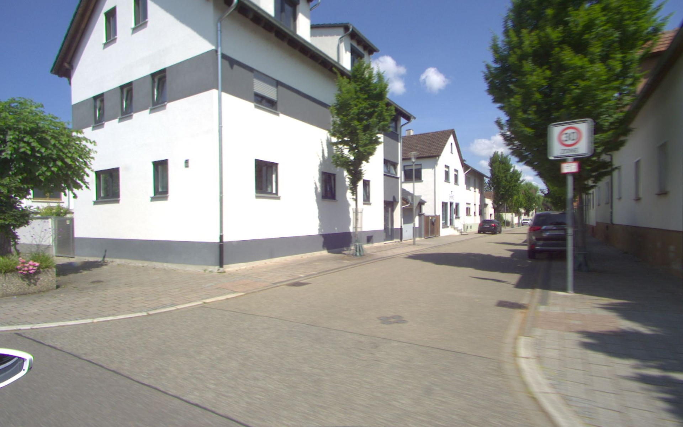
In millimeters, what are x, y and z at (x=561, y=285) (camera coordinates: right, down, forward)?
(4728, 1365, 7526)

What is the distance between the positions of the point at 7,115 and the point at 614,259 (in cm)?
1817

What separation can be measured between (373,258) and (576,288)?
7045 millimetres

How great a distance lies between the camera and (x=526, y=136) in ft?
28.4

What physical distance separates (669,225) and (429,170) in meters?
21.7

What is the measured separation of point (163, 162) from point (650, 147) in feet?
48.9

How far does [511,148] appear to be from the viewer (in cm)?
1038

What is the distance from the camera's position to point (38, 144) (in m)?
8.46

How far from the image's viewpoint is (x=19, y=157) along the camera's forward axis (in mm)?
8360

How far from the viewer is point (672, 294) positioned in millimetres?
6162

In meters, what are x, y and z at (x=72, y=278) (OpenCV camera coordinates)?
(-7.77, 1.61, 10.08)

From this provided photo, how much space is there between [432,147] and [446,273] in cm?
2331

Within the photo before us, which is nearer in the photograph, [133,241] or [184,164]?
[184,164]

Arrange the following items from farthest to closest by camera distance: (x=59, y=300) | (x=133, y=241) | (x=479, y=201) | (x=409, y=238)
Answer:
(x=479, y=201) → (x=409, y=238) → (x=133, y=241) → (x=59, y=300)

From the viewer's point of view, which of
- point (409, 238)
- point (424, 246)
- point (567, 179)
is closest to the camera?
point (567, 179)

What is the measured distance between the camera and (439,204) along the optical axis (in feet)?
96.1

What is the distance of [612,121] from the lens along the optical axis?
7.70 m

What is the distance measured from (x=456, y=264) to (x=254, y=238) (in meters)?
6.53

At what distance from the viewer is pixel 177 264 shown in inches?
437

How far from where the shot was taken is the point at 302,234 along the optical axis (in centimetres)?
1351

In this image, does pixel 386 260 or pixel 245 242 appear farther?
pixel 386 260

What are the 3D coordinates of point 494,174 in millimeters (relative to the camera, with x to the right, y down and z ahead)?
(18509, -5311, 42243)

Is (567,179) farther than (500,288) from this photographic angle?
Yes
